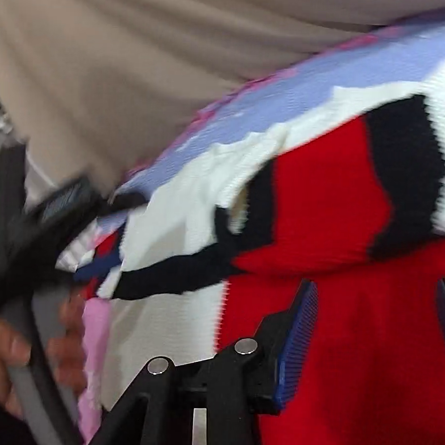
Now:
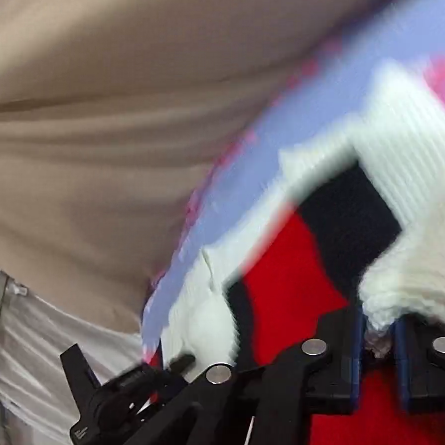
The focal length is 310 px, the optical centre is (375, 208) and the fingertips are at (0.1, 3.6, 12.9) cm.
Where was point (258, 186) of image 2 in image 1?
[298, 108]
